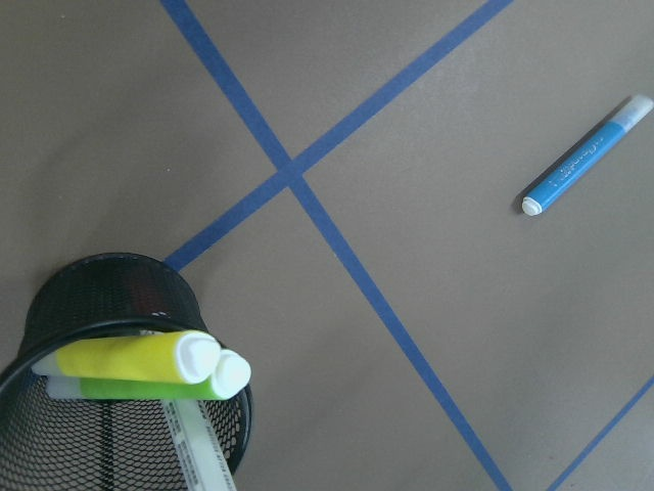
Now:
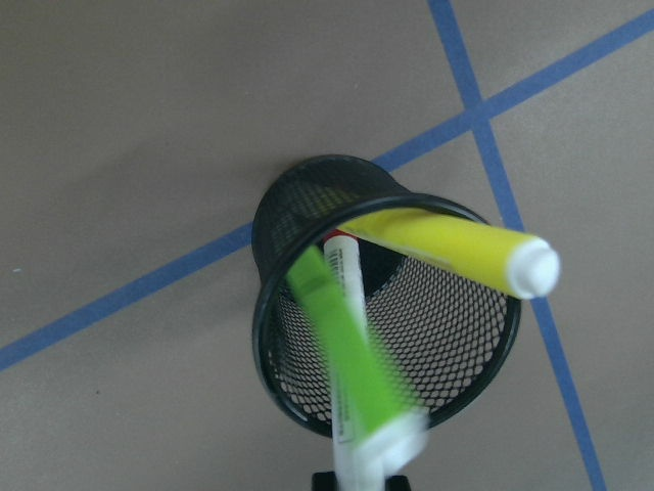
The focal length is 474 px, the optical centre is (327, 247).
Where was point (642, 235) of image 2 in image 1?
[463, 241]
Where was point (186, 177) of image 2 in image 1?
[14, 287]
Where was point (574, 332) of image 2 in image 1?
[428, 335]
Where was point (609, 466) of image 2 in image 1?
[490, 439]
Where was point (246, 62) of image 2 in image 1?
[51, 170]
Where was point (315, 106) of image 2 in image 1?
[131, 196]
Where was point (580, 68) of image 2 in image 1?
[372, 114]
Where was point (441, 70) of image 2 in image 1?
[246, 140]
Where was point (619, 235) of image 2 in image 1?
[444, 245]
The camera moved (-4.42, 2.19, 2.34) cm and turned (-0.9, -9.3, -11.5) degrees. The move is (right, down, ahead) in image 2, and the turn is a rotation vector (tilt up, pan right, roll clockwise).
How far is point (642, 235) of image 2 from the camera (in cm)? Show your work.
Match in image 1: (463, 241)
Lens distortion: small
Without the rotation = (463, 241) rotated by (0.9, 9.3, 11.5) degrees = (550, 270)
Disparity in x = 550 - 642 = -92 px
Pixels from centre = 550 - 327 = 223 px
Depth = (focal length × move right - pixels from centre × move ahead) / disparity = (474 × (-4.42) - 223 × 2.34) / (-92) = (-2095.08 - 521.82) / (-92) = -2616.9 / (-92) = 28.4 cm
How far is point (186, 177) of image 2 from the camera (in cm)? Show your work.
Match in image 1: (14, 287)
Lens distortion: small
Without the rotation = (14, 287) rotated by (0.9, 9.3, 11.5) degrees = (113, 226)
Disparity in x = 113 - 186 = -73 px
Pixels from centre = 113 - 327 = -214 px
Depth = (focal length × move right - pixels from centre × move ahead) / disparity = (474 × (-4.42) - (-214) × 2.34) / (-73) = (-2095.08 - (-500.76)) / (-73) = -1594.32 / (-73) = 21.8 cm
